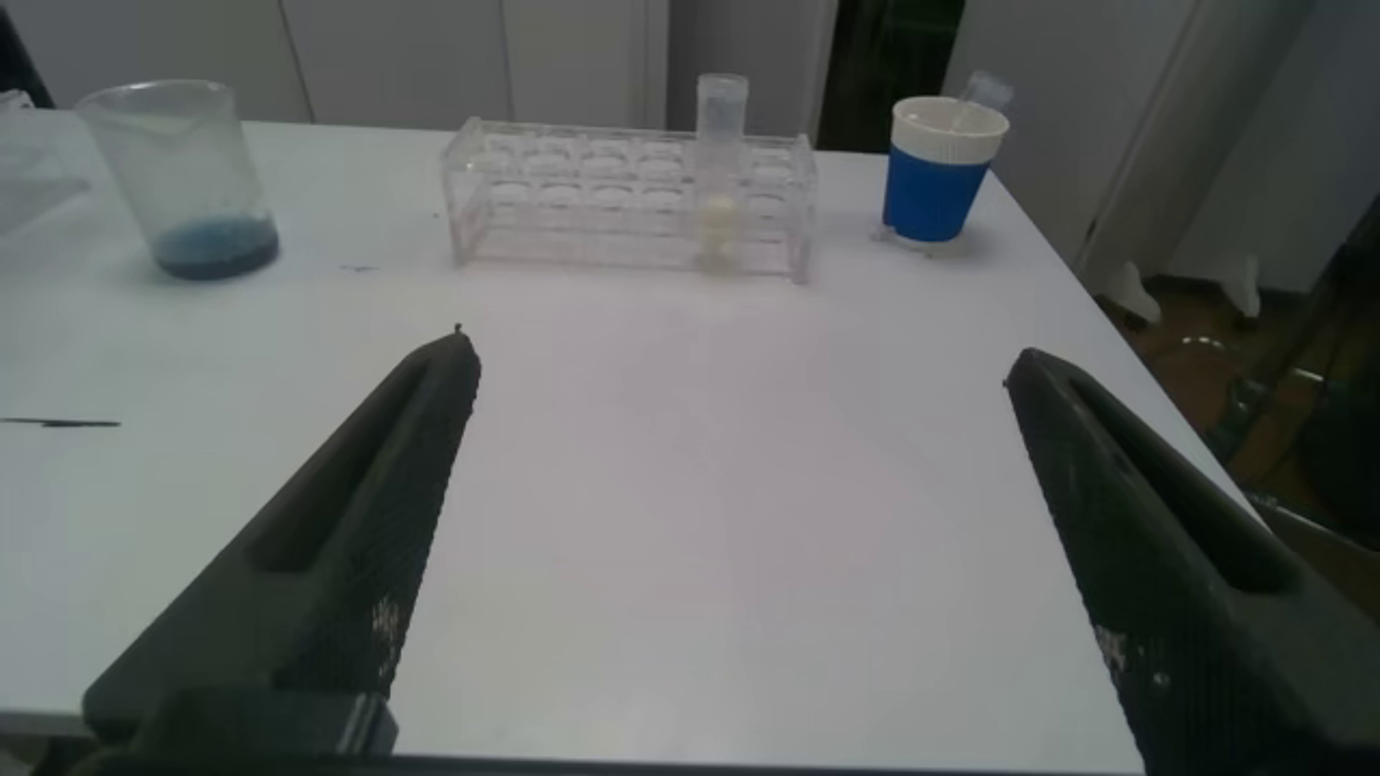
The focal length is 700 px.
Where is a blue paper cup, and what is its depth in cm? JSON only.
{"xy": [921, 162], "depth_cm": 47.5}
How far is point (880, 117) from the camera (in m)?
2.532
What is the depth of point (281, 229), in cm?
50.0
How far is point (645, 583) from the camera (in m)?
0.287
